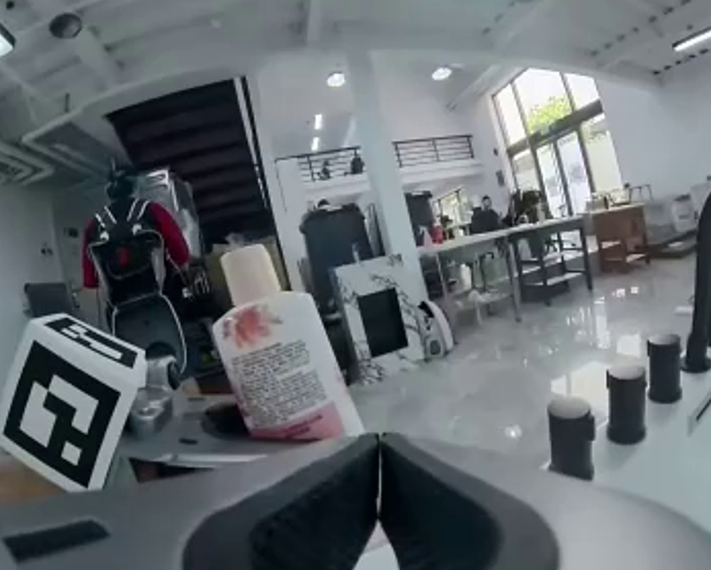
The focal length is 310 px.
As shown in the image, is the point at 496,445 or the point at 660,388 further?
the point at 496,445

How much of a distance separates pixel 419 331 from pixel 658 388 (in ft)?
6.175

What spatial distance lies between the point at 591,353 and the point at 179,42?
12.569 ft

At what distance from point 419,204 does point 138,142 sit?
2978 millimetres

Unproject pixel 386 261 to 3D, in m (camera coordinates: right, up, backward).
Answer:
(0.206, 0.159, -2.060)

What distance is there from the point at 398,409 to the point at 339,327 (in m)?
1.078

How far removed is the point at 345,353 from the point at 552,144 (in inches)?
212.57

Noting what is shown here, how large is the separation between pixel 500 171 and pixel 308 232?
4616 mm

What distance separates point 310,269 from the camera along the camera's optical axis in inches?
110.53

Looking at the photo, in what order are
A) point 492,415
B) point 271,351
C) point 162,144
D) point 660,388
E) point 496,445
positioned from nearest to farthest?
point 271,351 → point 660,388 → point 496,445 → point 492,415 → point 162,144

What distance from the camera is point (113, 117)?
2.425m

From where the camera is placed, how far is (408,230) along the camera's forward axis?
2.512 metres

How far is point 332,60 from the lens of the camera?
2.478 m

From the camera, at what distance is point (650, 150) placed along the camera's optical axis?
11.121 feet

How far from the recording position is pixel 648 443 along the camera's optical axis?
0.737 ft

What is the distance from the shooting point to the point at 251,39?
7.129 feet

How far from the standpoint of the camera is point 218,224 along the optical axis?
3815 mm

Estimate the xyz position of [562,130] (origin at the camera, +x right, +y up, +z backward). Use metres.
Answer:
(3.703, 2.824, -4.526)

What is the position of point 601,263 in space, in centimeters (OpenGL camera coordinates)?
(308.9, 27.0, -320.9)

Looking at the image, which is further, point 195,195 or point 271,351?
point 195,195

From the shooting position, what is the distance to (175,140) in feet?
9.584

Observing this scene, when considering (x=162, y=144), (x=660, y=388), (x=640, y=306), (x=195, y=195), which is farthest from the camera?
(x=195, y=195)
